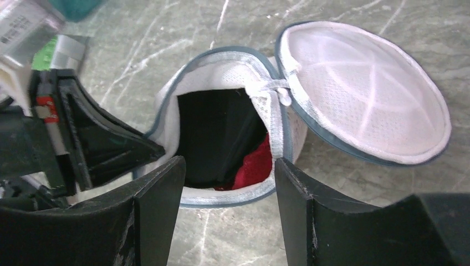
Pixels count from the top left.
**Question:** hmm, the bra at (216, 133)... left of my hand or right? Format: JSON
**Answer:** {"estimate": "left"}

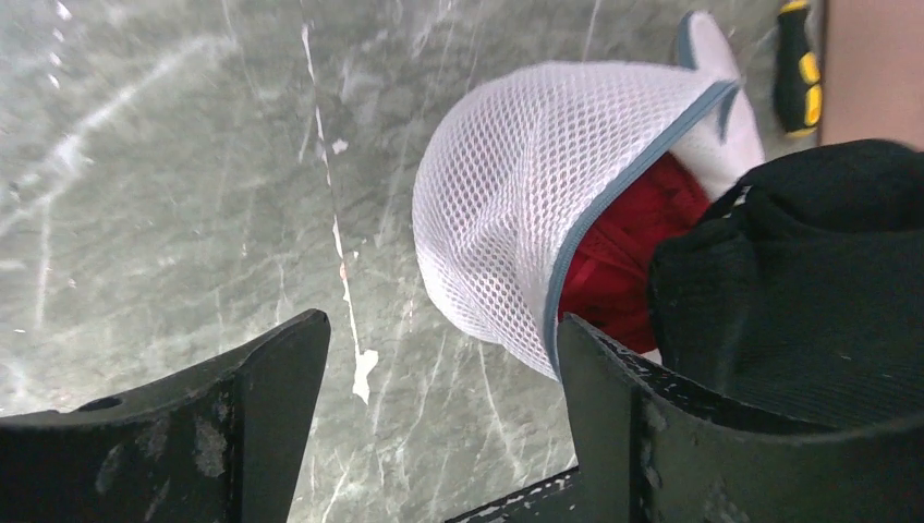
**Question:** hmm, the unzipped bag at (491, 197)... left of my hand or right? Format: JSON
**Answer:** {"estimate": "right"}

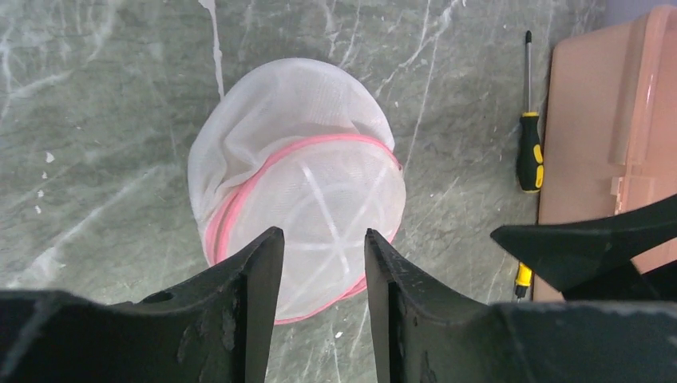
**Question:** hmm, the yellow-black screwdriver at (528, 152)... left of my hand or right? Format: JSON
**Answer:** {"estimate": "right"}

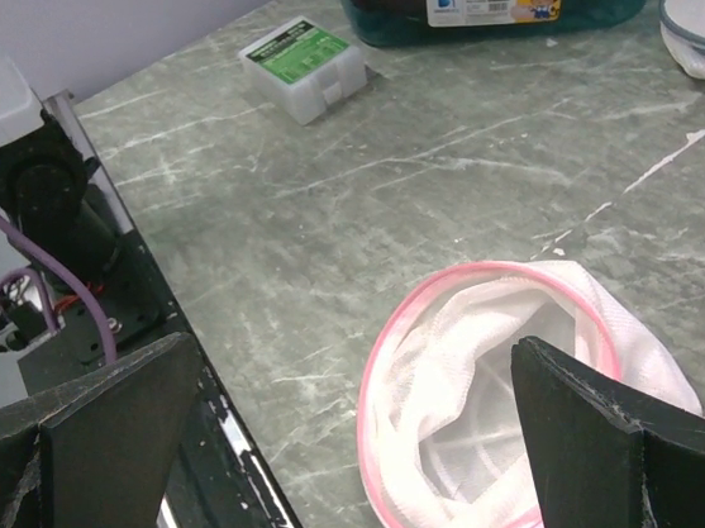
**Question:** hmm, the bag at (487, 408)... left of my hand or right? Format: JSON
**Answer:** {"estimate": "right"}

